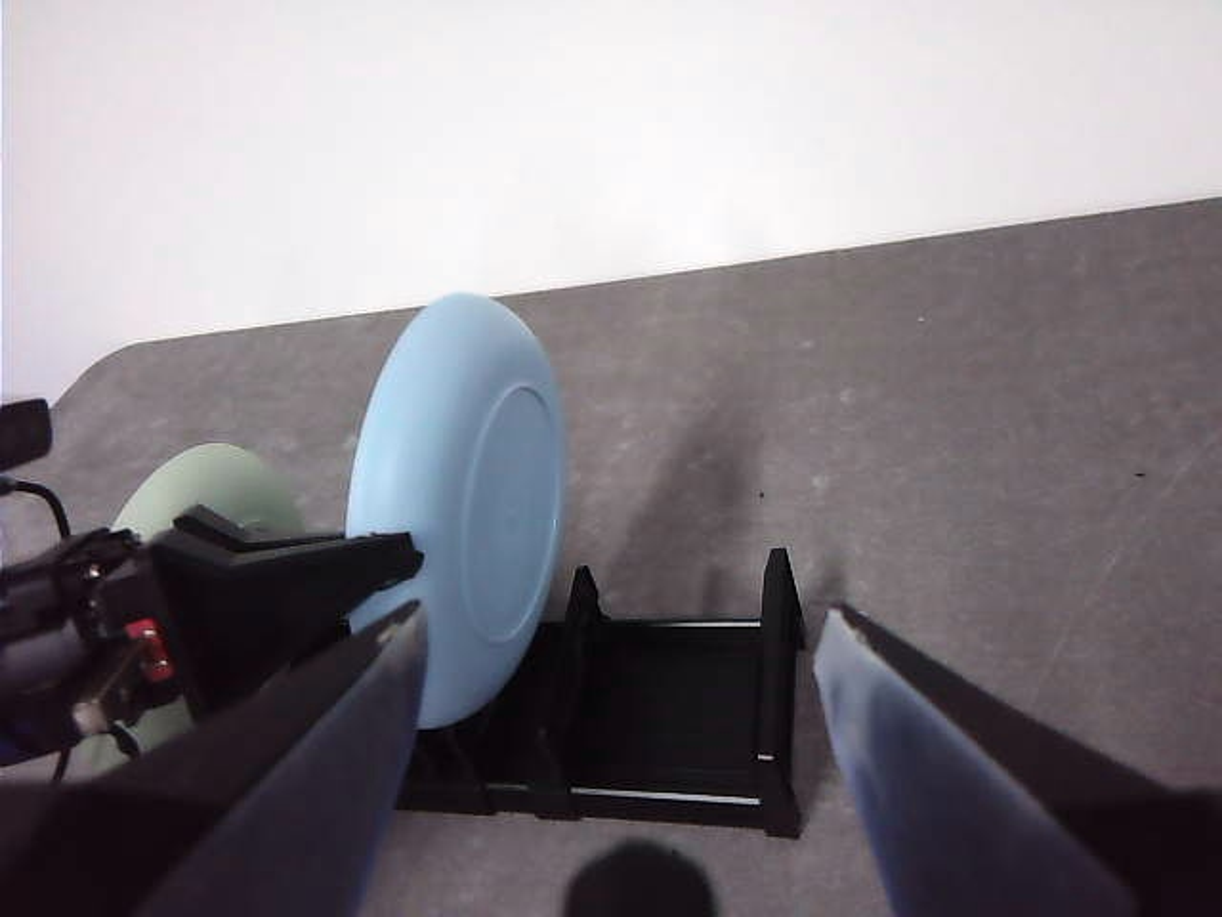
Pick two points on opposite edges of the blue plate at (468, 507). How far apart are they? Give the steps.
Actual size ~ 19.5 cm
Opposite edges: (428, 729), (479, 297)
Size in the image = sqrt((479 - 428)**2 + (729 - 297)**2) = 435 px
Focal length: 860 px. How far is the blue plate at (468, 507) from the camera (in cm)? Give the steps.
Depth = focal length * actual size / size in the image = 860 * 19.5 / 435 = 38.6 cm
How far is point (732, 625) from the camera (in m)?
0.496
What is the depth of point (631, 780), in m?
0.455
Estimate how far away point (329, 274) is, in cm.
90.0
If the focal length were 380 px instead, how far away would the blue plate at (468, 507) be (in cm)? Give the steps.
Depth = focal length * actual size / size in the image = 380 * 19.5 / 435 = 17.0 cm
